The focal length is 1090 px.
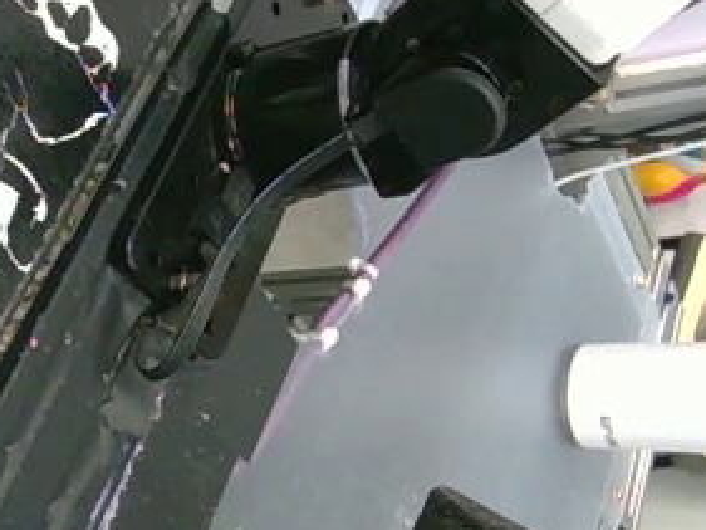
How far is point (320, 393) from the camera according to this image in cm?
50.5

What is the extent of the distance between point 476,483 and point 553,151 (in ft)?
0.795

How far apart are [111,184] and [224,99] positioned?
6.6 centimetres

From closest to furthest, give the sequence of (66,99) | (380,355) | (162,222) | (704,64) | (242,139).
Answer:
(66,99), (162,222), (242,139), (380,355), (704,64)

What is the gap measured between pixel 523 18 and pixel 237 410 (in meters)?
0.186

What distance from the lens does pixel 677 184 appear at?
3.105m

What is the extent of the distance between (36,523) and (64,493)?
0.63 inches

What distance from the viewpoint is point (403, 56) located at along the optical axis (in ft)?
1.290

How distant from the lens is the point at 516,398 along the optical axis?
697mm

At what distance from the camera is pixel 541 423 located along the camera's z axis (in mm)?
731

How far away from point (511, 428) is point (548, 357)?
7.6 cm

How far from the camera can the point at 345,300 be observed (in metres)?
0.512

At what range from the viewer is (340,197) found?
476 mm

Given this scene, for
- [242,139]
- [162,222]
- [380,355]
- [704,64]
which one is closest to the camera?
[162,222]

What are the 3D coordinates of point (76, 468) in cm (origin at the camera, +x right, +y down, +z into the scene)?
(-9.5, 7.1, 36.6)

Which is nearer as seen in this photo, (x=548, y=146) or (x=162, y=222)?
(x=162, y=222)

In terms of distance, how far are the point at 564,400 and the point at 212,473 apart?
38.8cm

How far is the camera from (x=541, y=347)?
0.738 meters

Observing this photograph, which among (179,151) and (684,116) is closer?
(179,151)

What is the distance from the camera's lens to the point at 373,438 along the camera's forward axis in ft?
1.791

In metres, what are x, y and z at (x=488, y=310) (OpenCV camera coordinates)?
(0.075, 0.028, 0.670)

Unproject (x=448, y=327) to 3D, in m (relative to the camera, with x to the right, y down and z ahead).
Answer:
(0.049, 0.036, 0.624)
